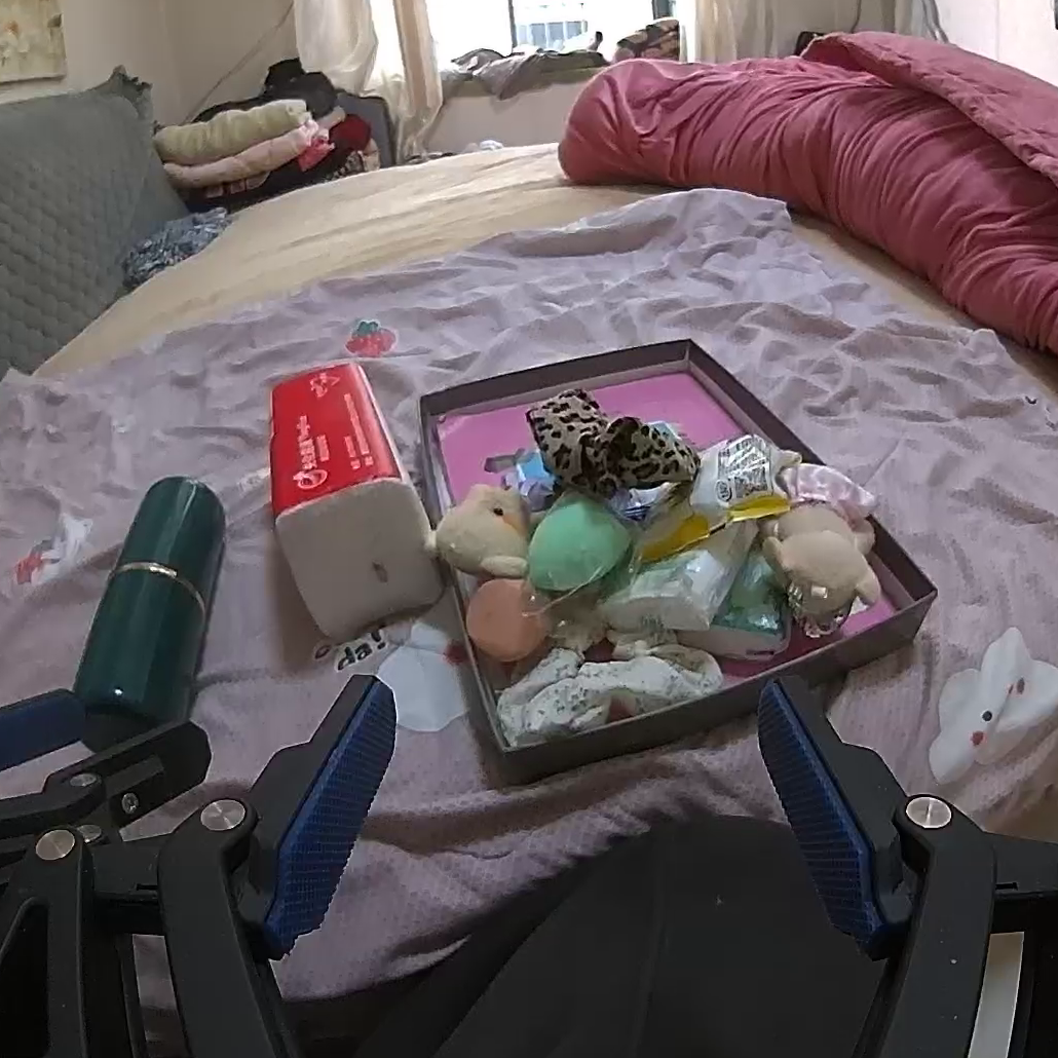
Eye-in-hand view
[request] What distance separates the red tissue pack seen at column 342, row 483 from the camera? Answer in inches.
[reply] 11.8 inches.
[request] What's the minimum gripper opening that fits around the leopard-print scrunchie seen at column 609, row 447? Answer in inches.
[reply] 1.5 inches.
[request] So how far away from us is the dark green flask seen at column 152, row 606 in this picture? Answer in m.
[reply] 0.292 metres.
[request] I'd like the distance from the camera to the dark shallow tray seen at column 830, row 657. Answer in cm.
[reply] 27.4 centimetres.
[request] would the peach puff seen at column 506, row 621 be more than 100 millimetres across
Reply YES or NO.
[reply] NO.
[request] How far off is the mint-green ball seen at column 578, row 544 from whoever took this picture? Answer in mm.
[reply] 287 millimetres.
